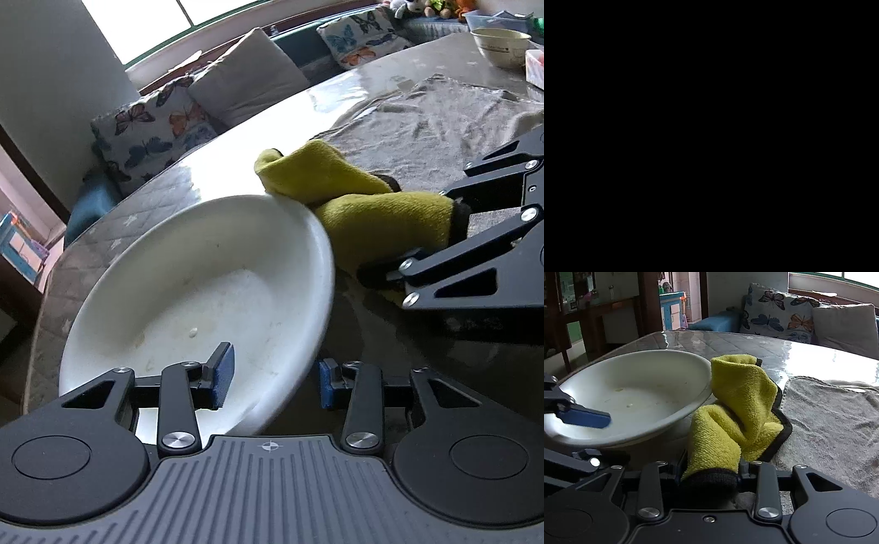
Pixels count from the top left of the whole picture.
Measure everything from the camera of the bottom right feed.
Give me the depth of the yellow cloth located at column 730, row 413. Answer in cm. approximately 14.5 centimeters
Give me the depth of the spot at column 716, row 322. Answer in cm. approximately 128.2 centimeters
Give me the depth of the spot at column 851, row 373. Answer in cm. approximately 33.2 centimeters
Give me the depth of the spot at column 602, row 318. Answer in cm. approximately 233.8 centimeters
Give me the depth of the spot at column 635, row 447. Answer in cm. approximately 19.7 centimeters
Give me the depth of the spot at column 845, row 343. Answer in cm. approximately 127.7 centimeters
